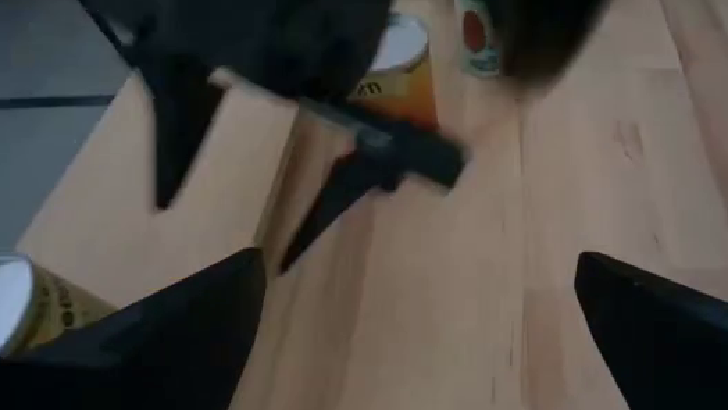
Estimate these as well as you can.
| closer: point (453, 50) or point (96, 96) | point (453, 50) |
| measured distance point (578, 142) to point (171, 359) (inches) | 13.9 |
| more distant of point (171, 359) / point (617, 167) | point (617, 167) |
